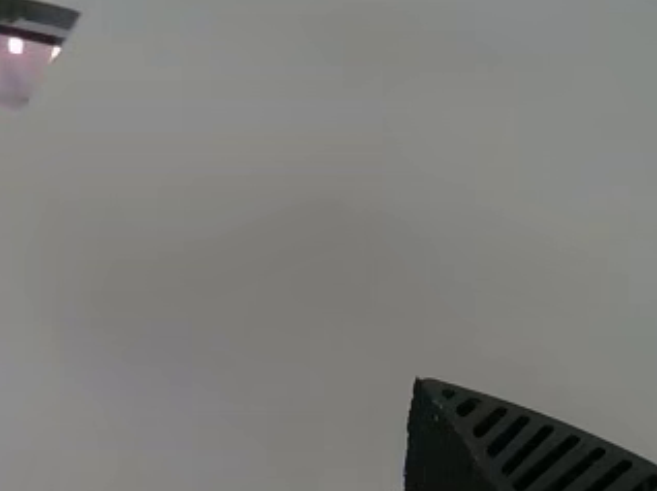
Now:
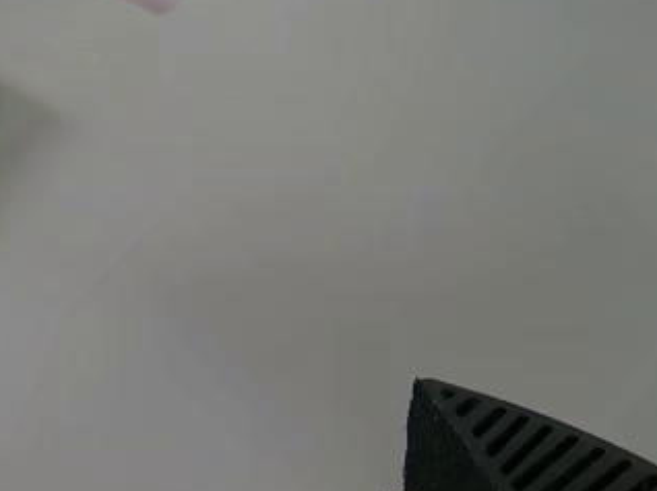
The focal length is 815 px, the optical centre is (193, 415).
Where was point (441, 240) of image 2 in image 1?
[316, 266]
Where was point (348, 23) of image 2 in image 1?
[192, 95]
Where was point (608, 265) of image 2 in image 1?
[454, 263]
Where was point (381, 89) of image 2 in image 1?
[235, 147]
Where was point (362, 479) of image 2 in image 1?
[301, 480]
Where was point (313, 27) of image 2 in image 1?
[162, 102]
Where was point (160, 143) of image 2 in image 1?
[47, 222]
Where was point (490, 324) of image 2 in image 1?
[374, 329]
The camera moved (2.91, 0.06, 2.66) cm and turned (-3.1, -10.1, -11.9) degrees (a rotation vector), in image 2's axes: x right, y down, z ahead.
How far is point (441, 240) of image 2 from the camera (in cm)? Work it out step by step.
In image 1: (316, 266)
Lens distortion: small
Without the rotation = (316, 266) rotated by (3.1, 10.1, 11.9) degrees = (505, 258)
Parallax in x = 505 − 441 = 64 px
Pixels from centre = 505 − 193 = 312 px
Depth = (focal length × move right − pixels from centre × move ahead) ÷ parallax = (815 × 2.91 − 312 × 2.66) ÷ 64 = (2371.65 − 829.92) ÷ 64 = 1541.73 ÷ 64 = 24.1 cm
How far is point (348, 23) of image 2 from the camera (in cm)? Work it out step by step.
In image 1: (192, 95)
Lens distortion: small
Without the rotation = (192, 95) rotated by (3.1, 10.1, 11.9) degrees = (412, 57)
Parallax in x = 412 − 348 = 64 px
Pixels from centre = 412 − 193 = 219 px
Depth = (focal length × move right − pixels from centre × move ahead) ÷ parallax = (815 × 2.91 − 219 × 2.66) ÷ 64 = (2371.65 − 582.54) ÷ 64 = 1789.11 ÷ 64 = 28.0 cm
